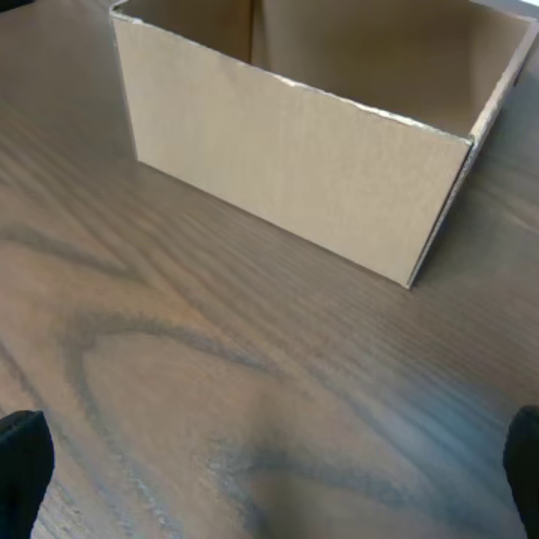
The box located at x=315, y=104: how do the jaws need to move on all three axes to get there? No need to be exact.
Should be 1 inch right, 2 inches up and 6 inches forward.
